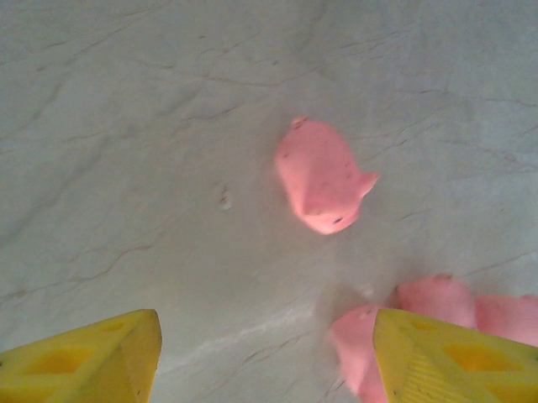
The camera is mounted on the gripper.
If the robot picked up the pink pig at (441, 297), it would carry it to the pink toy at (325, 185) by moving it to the left in the frame.
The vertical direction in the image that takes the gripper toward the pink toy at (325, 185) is up.
